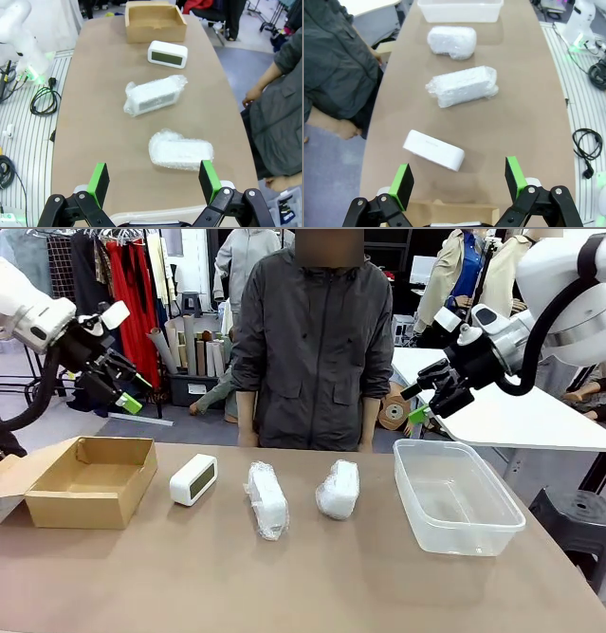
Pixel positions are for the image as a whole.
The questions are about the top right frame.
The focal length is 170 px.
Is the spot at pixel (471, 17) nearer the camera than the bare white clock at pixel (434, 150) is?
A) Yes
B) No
B
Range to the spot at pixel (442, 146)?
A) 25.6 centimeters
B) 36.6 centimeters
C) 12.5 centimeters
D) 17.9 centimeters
B
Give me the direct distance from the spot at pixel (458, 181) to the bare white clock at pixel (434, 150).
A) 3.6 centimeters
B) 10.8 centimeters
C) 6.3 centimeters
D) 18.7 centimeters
B
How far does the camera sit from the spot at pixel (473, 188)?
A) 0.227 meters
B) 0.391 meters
B
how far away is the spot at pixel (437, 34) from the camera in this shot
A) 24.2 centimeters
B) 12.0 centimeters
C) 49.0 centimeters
C
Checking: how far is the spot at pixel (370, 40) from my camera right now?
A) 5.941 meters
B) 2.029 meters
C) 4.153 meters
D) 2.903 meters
B
